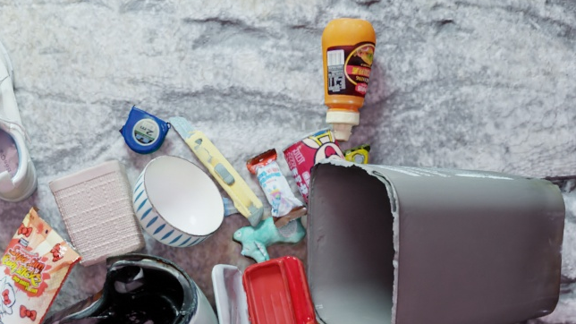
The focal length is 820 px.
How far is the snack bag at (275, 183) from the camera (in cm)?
102.0
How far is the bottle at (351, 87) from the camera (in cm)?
102.0
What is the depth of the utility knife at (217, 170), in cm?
103.9
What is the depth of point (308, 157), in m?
0.973
